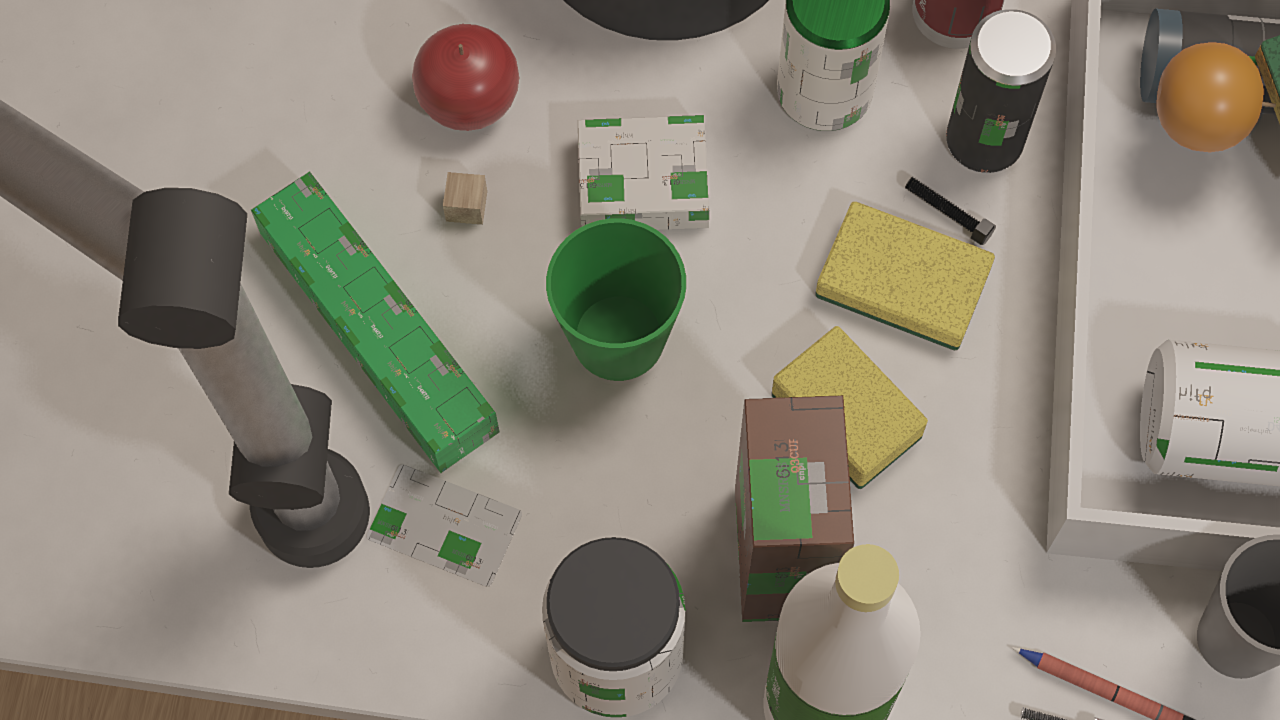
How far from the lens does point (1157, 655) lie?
1.380 meters

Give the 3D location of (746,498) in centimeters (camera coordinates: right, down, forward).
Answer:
(6.1, 8.0, 128.1)

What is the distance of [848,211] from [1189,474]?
277 millimetres

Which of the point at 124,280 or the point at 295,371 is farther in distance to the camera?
the point at 295,371

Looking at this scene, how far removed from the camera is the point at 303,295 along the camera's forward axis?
4.823ft

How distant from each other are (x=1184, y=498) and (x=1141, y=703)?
13.9 cm

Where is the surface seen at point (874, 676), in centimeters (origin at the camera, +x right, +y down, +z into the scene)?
(12.3, 16.6, 117.1)

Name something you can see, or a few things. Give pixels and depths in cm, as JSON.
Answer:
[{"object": "can", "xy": [830, 60], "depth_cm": 141.4}, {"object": "card", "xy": [444, 525], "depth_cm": 141.2}]

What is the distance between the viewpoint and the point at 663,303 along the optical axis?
4.699 ft

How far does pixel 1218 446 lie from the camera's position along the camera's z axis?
1.352 meters

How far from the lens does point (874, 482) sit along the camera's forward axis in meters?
1.421

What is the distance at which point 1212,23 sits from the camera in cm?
146.6

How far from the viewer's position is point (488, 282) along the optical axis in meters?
1.473

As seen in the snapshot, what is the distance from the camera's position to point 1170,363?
1362 millimetres

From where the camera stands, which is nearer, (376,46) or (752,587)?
(752,587)

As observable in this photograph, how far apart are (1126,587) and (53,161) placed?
2.316 feet

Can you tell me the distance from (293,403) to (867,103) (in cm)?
48.3
